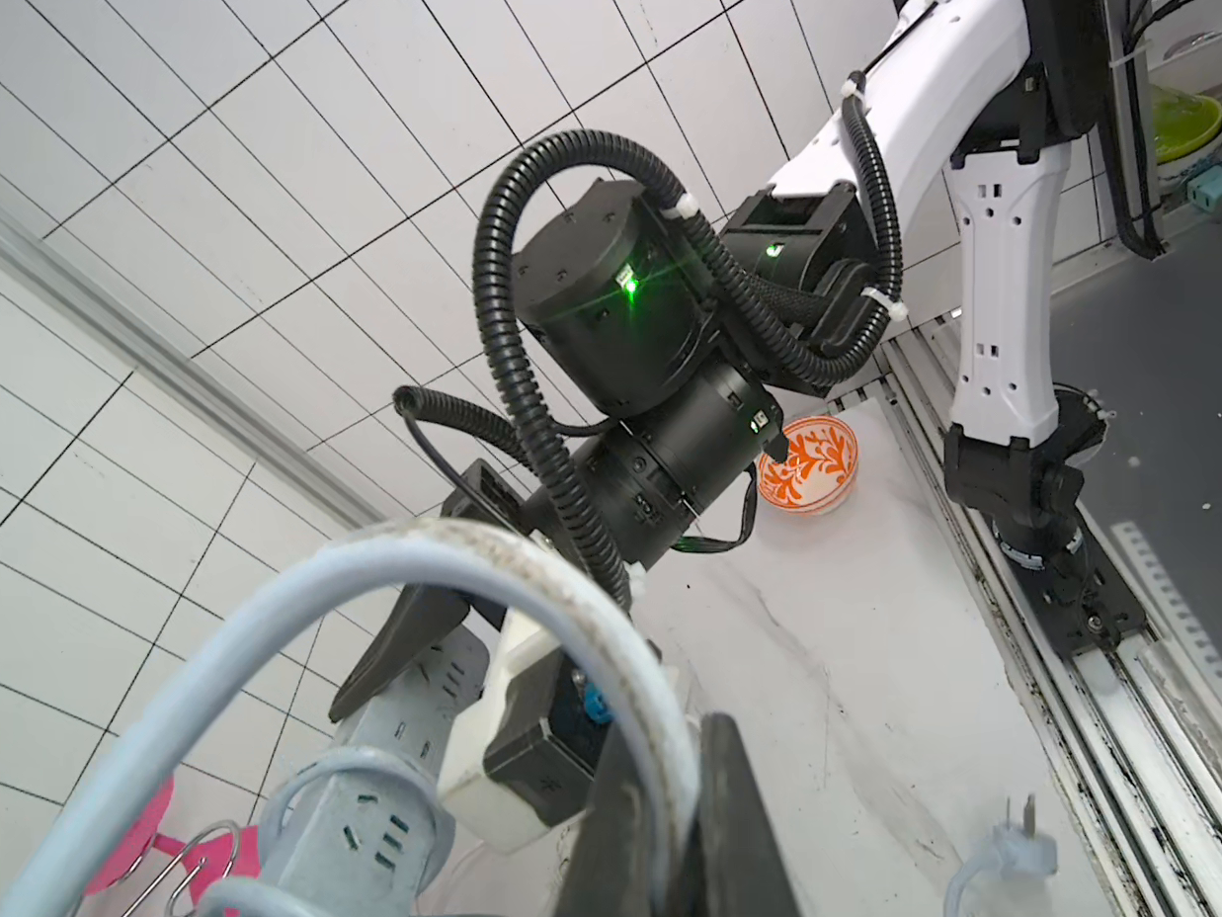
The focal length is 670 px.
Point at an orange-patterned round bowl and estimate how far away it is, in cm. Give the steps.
Position in the image: (807, 483)
Edges: (808, 417), (808, 514)
Span in pixels = 514 - 417 = 97 px
Actual span: about 9.8 cm
Depth = focal length * actual span / span in pixels = 670 * 9.8 / 97 = 67.7 cm
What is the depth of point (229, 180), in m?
0.632
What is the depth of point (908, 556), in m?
0.628
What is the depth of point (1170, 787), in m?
0.436
